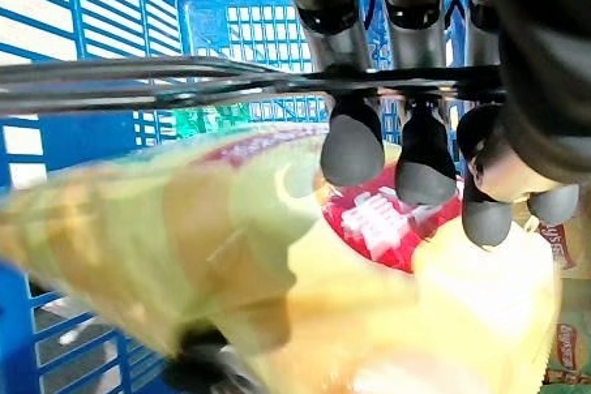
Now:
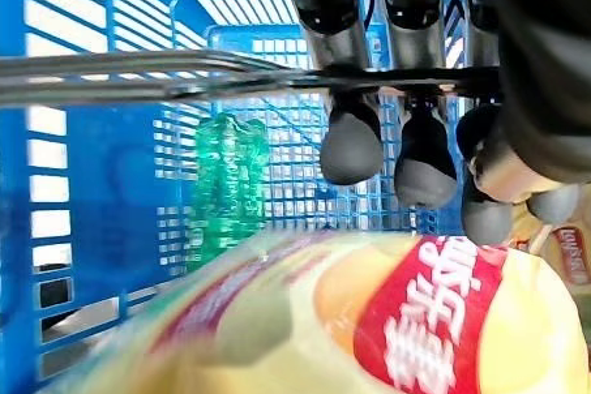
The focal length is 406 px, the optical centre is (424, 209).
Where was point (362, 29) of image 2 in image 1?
on the gripper
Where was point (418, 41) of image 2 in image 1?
on the gripper
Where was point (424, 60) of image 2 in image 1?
on the gripper
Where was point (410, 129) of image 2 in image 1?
on the gripper
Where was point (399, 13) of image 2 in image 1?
on the gripper
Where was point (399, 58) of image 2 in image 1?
on the gripper
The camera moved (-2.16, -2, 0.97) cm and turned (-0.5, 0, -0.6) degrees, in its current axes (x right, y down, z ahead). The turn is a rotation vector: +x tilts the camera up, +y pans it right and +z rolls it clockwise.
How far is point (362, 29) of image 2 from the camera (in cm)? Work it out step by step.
Match in image 1: it moves with the camera, so can't triangulate
Estimated depth ~ 11.6 cm
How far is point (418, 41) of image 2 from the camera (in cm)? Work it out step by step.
Match in image 1: it moves with the camera, so can't triangulate
Estimated depth ~ 12.1 cm
